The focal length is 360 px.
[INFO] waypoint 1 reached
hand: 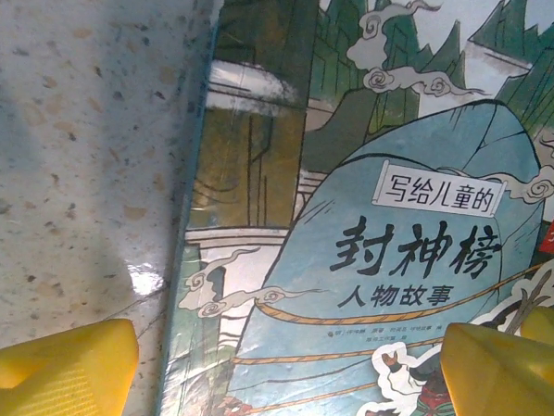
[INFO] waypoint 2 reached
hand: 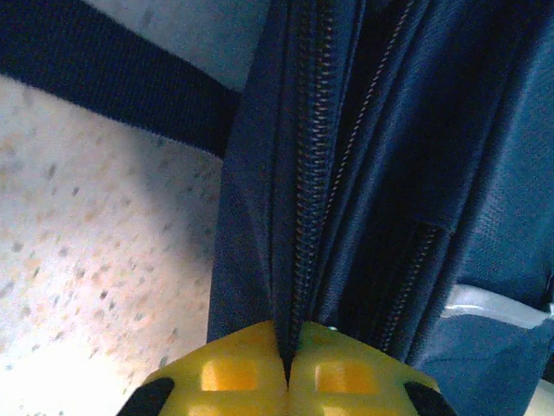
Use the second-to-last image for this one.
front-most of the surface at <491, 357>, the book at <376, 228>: The surface at <491, 357>.
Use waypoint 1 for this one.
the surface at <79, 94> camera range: 0.08 metres.
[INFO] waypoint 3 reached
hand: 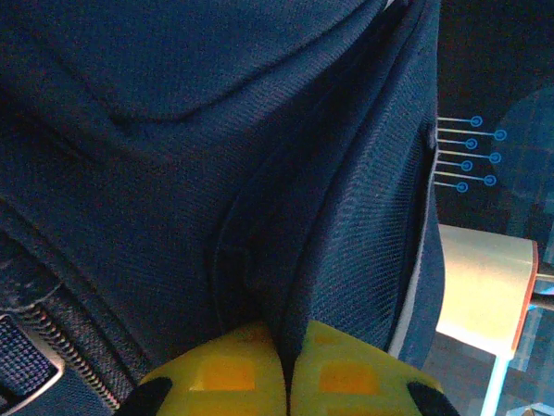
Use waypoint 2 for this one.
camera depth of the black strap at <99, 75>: 0.10 metres.
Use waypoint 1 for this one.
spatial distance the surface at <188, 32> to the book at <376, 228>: 0.08 metres.
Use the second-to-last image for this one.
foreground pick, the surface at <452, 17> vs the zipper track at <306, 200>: The zipper track at <306, 200>.
